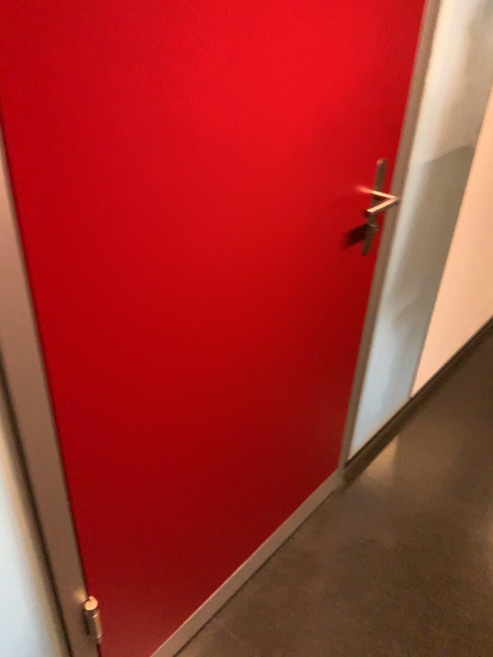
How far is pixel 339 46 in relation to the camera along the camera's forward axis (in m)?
0.96

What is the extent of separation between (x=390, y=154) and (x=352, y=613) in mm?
1217

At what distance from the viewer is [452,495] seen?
73.9 inches

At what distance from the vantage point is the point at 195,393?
40.8 inches

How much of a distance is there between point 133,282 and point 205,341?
234 millimetres

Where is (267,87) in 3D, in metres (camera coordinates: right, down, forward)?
(0.03, -0.37, 0.86)

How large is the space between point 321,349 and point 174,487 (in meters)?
0.52

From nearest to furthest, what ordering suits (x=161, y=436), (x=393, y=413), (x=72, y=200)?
(x=72, y=200) < (x=161, y=436) < (x=393, y=413)

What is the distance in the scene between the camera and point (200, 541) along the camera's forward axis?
1296 mm

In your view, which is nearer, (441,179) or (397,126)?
(397,126)

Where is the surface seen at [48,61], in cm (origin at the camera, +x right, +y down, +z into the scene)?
(-21, -27, 58)

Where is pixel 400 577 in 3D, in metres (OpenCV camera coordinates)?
(0.45, 0.75, 1.61)

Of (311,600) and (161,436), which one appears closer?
(161,436)

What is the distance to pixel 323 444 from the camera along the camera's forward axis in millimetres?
1678

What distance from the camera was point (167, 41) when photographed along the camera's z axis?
2.25 feet

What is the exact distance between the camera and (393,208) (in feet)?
4.62

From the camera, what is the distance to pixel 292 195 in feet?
3.38

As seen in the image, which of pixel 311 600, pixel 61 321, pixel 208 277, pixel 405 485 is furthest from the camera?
pixel 405 485

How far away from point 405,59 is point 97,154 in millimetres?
782

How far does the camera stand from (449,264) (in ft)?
6.50

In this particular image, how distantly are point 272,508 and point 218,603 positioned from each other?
0.94 feet

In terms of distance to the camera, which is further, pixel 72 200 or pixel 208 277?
pixel 208 277

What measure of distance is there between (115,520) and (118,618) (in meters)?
0.28
